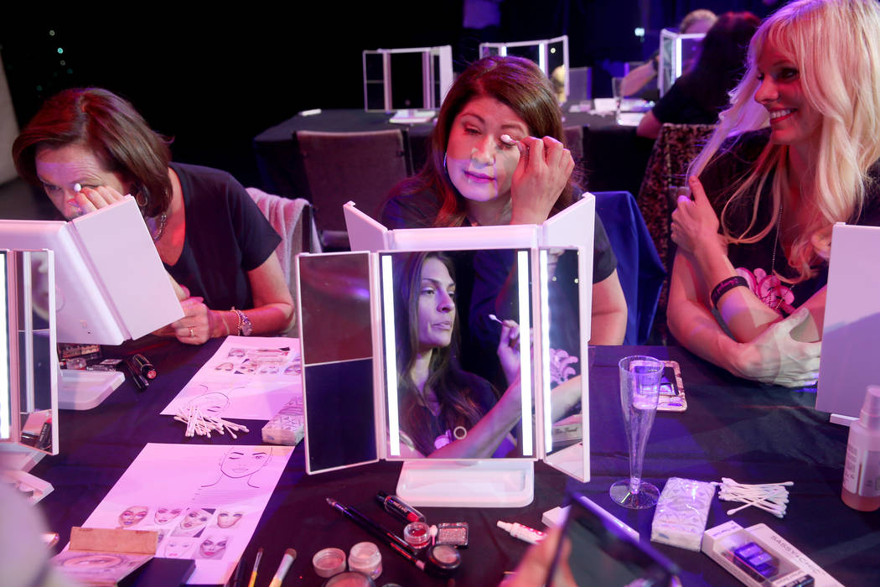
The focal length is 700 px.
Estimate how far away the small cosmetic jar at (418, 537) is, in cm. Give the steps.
Opposite edges: (402, 536), (431, 536)
Physical size ≈ 4.3 cm
Size in pixels = 431 - 402 = 29 px
Distance from the camera = focal length · physical size / size in pixels = 700 · 4.3 / 29 = 103.8 cm
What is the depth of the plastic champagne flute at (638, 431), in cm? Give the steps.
Opposite edges: (639, 356), (634, 509)
Physical size ≈ 24.5 cm
Size in pixels = √((639 - 634)² + (509 - 356)²) = 153 px
Distance from the camera = focal length · physical size / size in pixels = 700 · 24.5 / 153 = 112.1 cm
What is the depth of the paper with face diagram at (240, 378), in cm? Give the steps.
Opposite edges: (175, 396), (301, 396)
Physical size ≈ 27.7 cm
Size in pixels = 301 - 175 = 126 px
Distance from the camera = focal length · physical size / size in pixels = 700 · 27.7 / 126 = 153.9 cm
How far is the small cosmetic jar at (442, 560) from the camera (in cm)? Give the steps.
Opposite edges: (428, 560), (461, 560)
Physical size ≈ 4.7 cm
Size in pixels = 461 - 428 = 33 px
Distance from the camera = focal length · physical size / size in pixels = 700 · 4.7 / 33 = 99.7 cm
